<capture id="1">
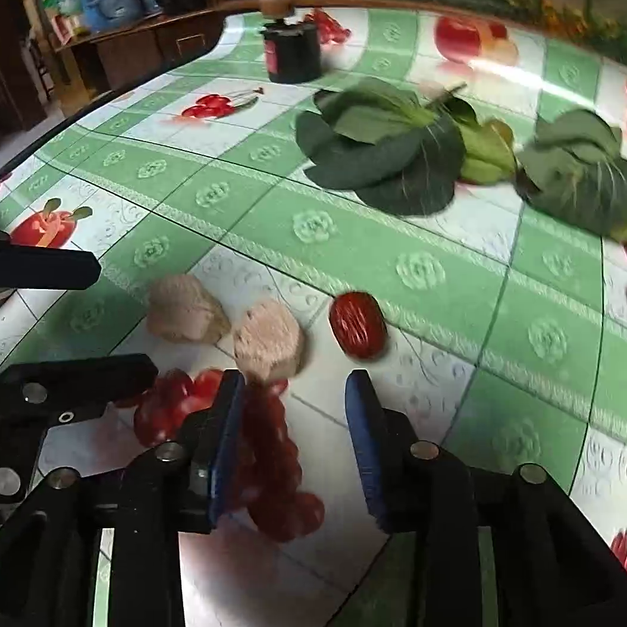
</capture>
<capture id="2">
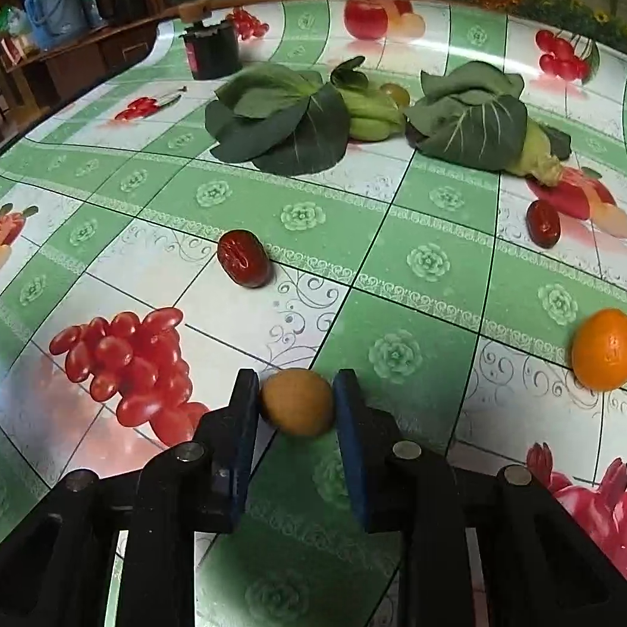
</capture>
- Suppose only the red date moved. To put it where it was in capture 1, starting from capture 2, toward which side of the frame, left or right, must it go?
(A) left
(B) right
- (B)
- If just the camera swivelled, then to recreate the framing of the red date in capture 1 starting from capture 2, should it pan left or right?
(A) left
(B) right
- (A)
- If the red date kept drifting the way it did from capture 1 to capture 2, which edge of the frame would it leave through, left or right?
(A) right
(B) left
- (B)
